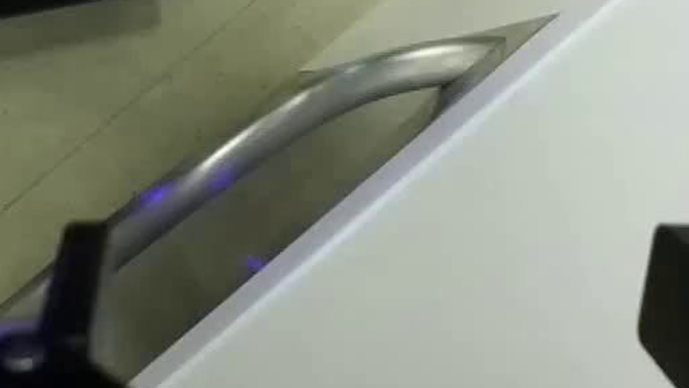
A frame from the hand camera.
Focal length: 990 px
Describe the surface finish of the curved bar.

It is smooth and shiny, with bright highlights along its length.

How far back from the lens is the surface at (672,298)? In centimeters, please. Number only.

16.1

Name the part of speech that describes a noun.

An adjective.

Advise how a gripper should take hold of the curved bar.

Close the jaws around its middle, across its length.

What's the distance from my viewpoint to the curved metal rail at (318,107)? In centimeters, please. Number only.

53.3

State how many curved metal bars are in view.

There is one curved metal bar.

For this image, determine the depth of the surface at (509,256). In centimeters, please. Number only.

43.2

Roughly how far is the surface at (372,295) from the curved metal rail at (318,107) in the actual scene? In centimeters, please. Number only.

14.7

